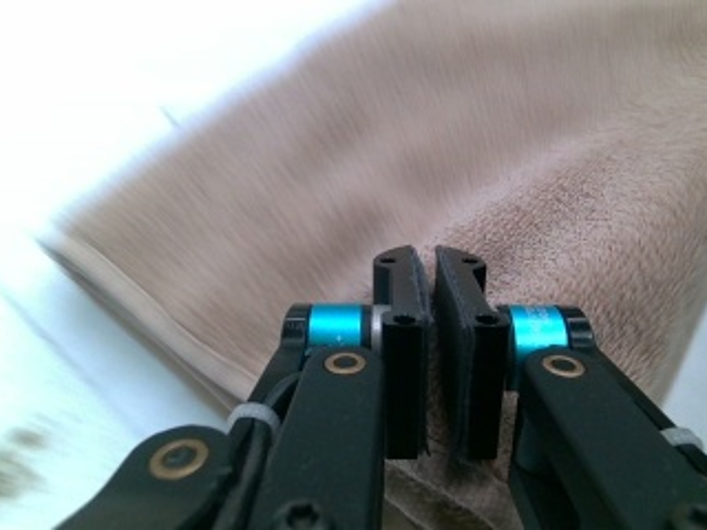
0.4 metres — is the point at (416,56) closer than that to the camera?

Yes

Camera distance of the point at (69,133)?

Approx. 0.222 metres

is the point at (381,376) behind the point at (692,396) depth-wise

No

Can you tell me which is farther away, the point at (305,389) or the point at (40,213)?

The point at (40,213)

